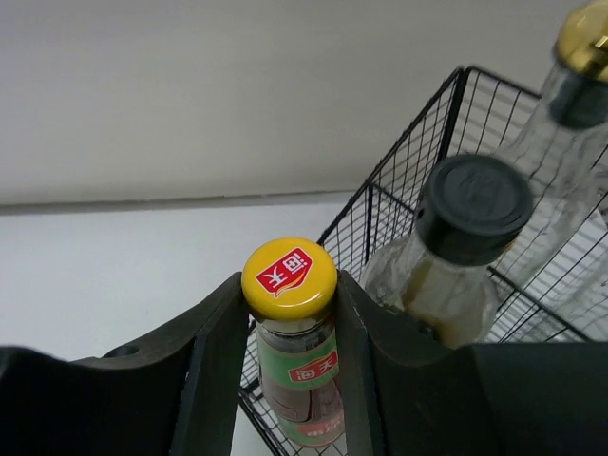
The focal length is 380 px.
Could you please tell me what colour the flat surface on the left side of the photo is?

White or pale grey

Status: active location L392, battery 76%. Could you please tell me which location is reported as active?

L392

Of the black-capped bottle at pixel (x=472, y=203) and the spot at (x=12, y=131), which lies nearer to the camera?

the black-capped bottle at pixel (x=472, y=203)

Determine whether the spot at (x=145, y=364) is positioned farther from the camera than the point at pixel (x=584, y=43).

no

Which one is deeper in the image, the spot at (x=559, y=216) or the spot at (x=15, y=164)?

the spot at (x=15, y=164)

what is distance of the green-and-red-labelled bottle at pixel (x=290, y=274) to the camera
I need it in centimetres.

12.6 cm

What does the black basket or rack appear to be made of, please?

Metal wire

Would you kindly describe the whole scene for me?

A dark two-fingered gripper is positioned around a bottle with a yellow cap and a green and red label. Behind it, a black wire basket or rack stands near other clear bottles, one with a black cap and one with a gold-coloured top. The surroundings are plain, with a white surface and a pale wall-like background.

